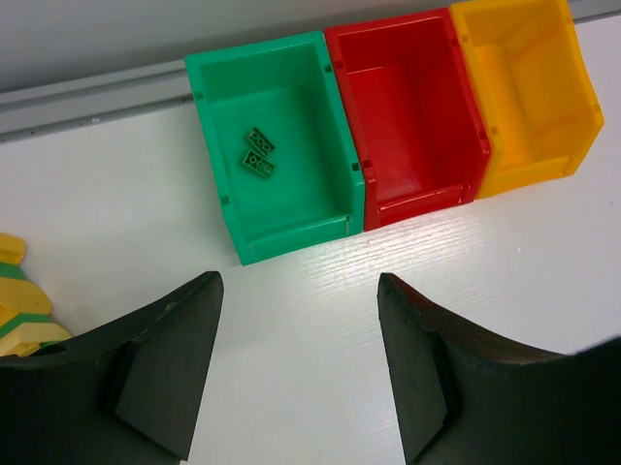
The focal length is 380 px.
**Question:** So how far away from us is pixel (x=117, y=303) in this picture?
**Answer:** 36.3 centimetres

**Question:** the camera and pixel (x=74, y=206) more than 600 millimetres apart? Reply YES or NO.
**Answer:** NO

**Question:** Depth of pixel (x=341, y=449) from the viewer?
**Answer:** 37.9 centimetres

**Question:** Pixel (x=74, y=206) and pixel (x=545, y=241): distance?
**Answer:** 49.8 centimetres

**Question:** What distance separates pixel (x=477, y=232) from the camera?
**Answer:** 41.3 centimetres

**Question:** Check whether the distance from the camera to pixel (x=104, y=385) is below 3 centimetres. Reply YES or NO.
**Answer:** NO

